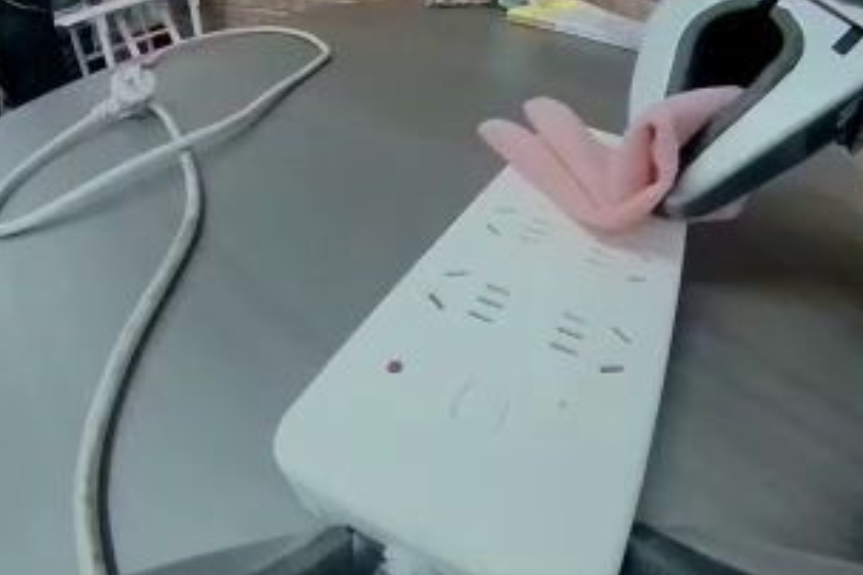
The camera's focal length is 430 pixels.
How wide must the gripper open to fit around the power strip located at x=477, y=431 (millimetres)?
Close to 84 mm.
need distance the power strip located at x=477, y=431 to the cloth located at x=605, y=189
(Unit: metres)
Approximately 0.102 m.
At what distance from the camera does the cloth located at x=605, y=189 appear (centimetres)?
About 15.3 cm from the camera.
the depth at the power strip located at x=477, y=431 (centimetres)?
Roughly 10.1 cm.
